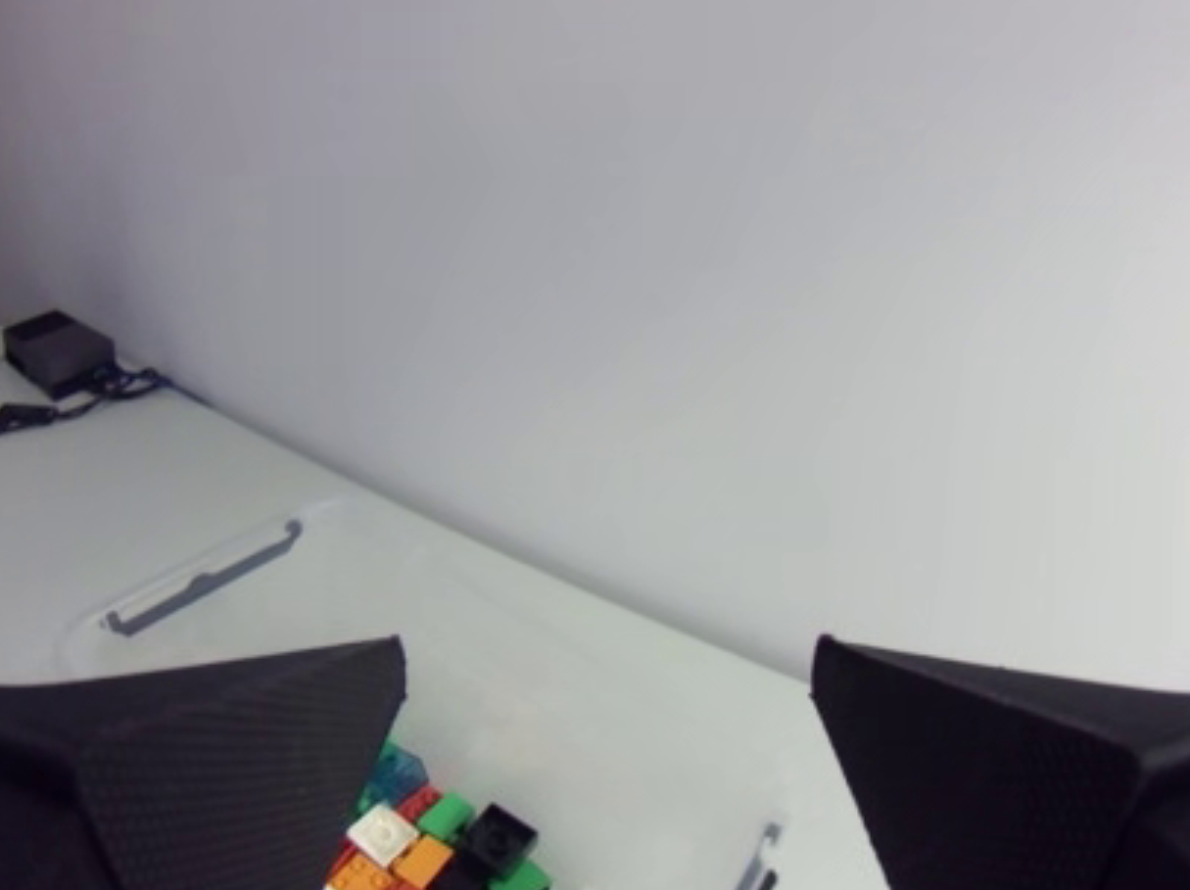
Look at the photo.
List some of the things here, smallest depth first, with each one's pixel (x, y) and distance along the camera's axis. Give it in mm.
- orange toy brick: [421, 865], 308 mm
- green toy brick: [451, 815], 341 mm

